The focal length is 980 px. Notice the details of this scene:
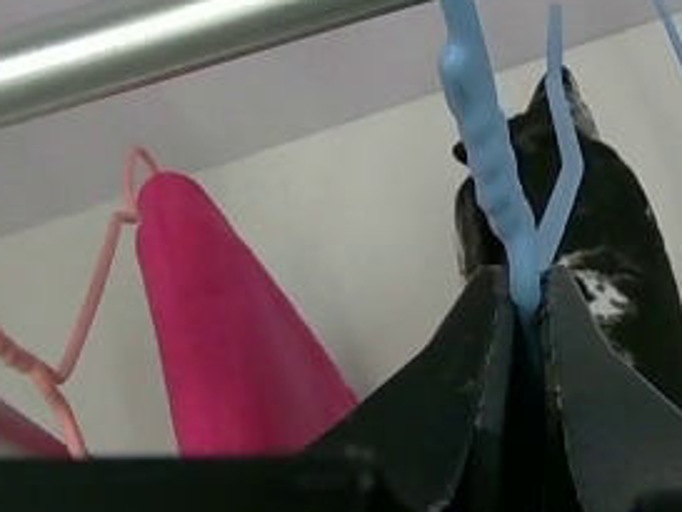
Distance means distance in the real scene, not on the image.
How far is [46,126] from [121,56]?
0.545 meters

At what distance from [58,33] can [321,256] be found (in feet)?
1.712

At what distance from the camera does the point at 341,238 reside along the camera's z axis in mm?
730

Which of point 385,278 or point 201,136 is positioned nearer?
point 385,278

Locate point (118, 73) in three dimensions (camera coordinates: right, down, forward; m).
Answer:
(-0.045, -0.038, 0.211)

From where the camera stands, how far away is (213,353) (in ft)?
1.370

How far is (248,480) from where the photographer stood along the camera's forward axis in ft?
0.117

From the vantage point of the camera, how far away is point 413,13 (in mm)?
695

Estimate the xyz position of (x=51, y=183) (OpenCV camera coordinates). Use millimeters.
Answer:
(-213, -56, 777)

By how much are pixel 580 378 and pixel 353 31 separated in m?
0.627

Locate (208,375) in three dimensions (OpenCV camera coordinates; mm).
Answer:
(-51, 47, 409)

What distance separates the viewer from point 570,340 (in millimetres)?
109

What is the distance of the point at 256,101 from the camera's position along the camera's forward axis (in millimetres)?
741

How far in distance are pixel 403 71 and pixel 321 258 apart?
155 millimetres

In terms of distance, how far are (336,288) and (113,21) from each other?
51.0cm

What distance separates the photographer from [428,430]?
0.087m

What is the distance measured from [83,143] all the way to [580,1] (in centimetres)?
38.2

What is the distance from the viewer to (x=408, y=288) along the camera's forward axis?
2.275 feet

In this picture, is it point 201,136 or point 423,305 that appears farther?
point 201,136

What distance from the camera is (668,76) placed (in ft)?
2.336
